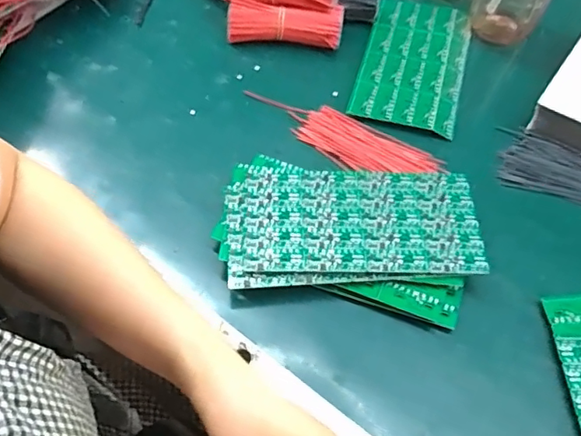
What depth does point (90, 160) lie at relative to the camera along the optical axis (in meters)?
0.500

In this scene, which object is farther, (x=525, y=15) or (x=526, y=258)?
(x=525, y=15)

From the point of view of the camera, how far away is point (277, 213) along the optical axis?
439 millimetres

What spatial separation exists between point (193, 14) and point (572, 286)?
47.6 cm

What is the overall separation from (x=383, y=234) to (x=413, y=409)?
137 mm

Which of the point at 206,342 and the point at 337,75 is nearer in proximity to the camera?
the point at 206,342

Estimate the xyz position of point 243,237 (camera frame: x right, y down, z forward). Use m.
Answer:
(-0.039, 0.017, 0.426)

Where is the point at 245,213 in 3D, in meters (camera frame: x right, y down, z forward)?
(-0.038, -0.002, 0.439)

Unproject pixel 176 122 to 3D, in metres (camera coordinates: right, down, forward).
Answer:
(-0.112, -0.091, 0.528)

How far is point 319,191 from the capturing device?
1.492ft

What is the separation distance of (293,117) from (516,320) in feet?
0.903

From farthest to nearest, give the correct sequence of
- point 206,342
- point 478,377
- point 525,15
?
point 525,15 → point 478,377 → point 206,342

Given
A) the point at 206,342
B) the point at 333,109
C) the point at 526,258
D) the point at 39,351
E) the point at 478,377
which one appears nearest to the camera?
the point at 39,351

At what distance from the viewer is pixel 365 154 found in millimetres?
510

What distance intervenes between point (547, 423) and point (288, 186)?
0.267m

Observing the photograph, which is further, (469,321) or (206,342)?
(469,321)

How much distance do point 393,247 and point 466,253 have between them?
2.26 inches

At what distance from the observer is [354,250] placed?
0.421 m

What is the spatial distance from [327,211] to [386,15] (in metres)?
0.295

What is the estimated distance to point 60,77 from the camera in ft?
1.810

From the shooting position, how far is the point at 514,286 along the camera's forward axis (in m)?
0.439

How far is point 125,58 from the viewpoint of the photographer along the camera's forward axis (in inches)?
22.68

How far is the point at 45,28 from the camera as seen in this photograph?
58.5 centimetres
